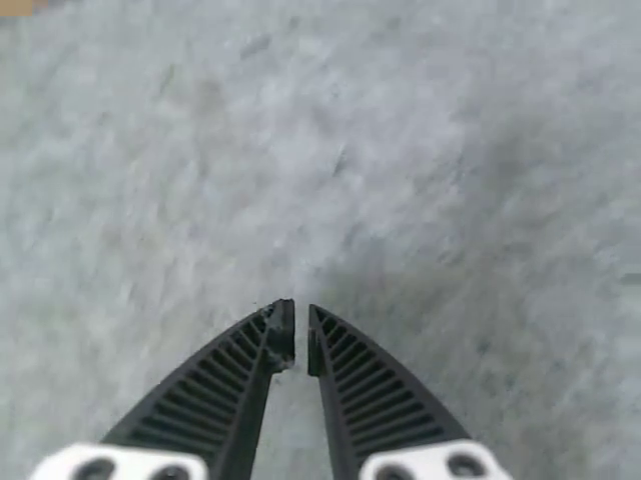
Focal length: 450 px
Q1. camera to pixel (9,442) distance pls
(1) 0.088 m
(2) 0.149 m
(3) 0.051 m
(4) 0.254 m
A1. 2

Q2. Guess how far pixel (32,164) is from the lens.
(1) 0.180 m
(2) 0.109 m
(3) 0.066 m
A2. 1

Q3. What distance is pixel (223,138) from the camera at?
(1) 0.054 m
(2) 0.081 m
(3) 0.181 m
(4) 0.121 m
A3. 3

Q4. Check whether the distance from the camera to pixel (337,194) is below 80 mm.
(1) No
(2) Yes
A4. 1

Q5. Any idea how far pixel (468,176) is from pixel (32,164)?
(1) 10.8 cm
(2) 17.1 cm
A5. 2

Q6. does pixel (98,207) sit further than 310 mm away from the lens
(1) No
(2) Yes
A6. 1

